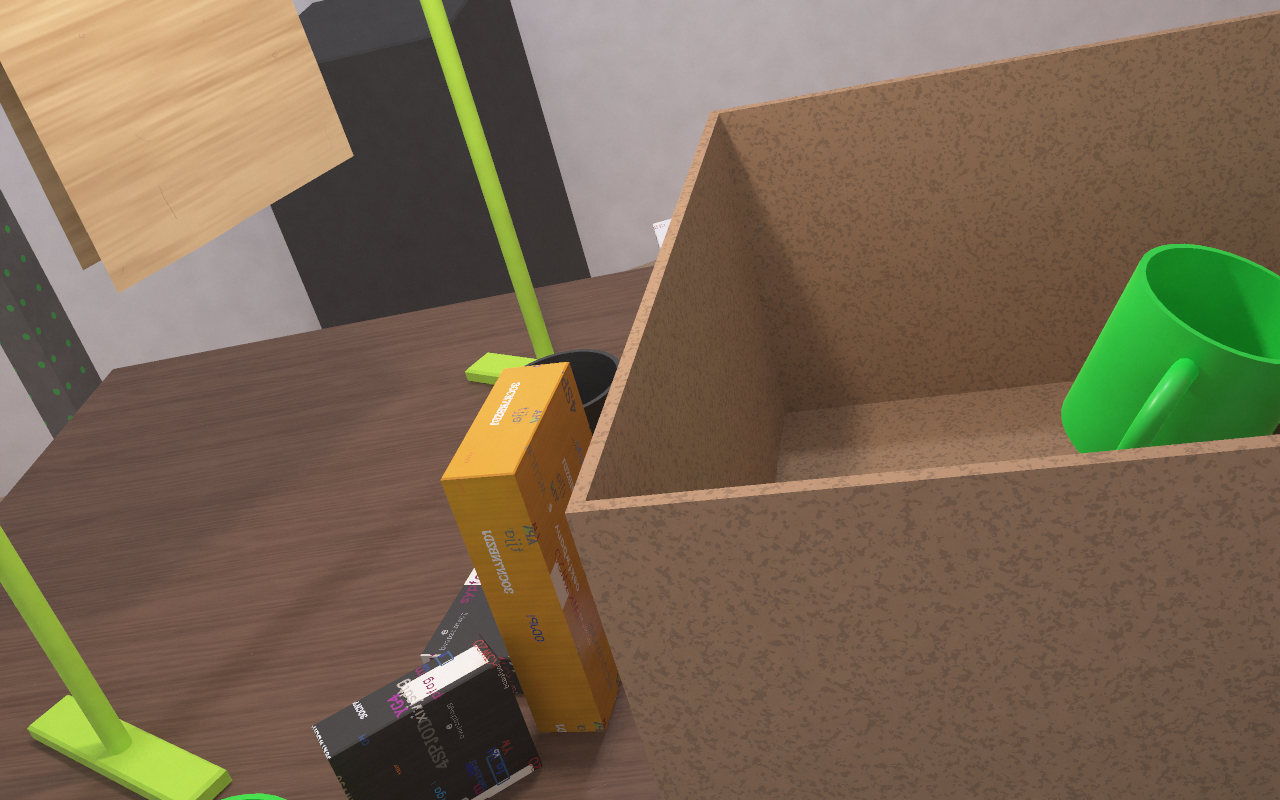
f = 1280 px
[request] Does the box located at <433, 733> appear closer to the camera than the mug located at <1182, 356> in this picture? Answer yes or no.
[reply] no
[request] Which one is more distant from the lens: the spot at <603, 504> or the spot at <772, 272>?
[reply] spot at <772, 272>
[request] I'd like to know which is nearer the camera: the spot at <1202, 231> or the spot at <1092, 449>.
[reply] spot at <1092, 449>
[request] Does the camera see the spot at <202, 208> from a shorter distance than the spot at <1186, 273>? Answer yes or no.
[reply] no
[request] Find the depth of the spot at <1020, 303>. (Unit: centimeters) Number only.
[reply] 80.5
[request] Measure how far the mug located at <1182, 356> and the box located at <433, 733> are from each other. (Unit: centimeters) Number only.
[reply] 37.6
[request] how far away is the spot at <202, 208> from the spot at <772, 272>
(Unit: centimeters) Number only.
[reply] 34.7
